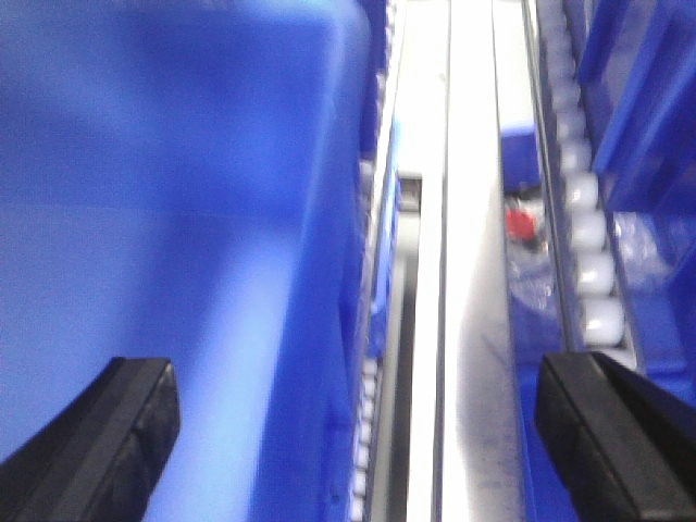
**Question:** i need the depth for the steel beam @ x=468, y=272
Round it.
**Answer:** 33 cm.

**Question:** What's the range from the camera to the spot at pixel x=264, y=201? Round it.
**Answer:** 33 cm.

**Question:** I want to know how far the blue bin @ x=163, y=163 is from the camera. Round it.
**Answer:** 31 cm.

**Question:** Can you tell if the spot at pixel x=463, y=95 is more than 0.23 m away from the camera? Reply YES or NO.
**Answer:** YES.

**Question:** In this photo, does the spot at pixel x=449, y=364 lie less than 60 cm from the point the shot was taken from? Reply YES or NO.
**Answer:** YES.

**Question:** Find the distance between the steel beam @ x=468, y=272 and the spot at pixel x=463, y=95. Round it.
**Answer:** 18 cm.

